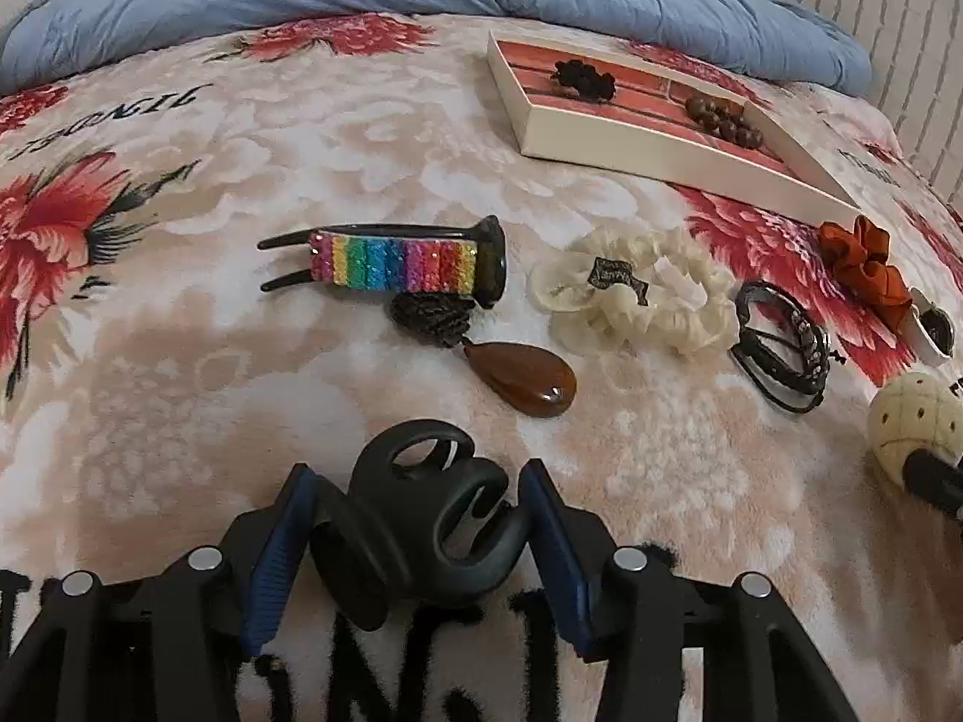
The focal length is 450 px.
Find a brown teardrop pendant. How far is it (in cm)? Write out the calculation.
Pixel: (535, 381)
Edges: (466, 359), (574, 395)
Size in the image = √((574 − 466)² + (395 − 359)²) = 114 px
Actual size ≈ 3.8 cm
Depth = focal length × actual size / size in the image = 450 × 3.8 / 114 = 15.0 cm
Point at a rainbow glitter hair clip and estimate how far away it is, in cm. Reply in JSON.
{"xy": [421, 259], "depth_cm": 14.3}
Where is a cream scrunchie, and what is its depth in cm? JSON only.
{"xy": [690, 272], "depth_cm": 16.0}
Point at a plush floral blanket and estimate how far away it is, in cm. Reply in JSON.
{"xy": [67, 378], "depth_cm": 14.0}
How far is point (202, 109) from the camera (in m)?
0.300
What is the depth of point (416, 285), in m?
0.146
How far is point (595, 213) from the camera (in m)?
0.216
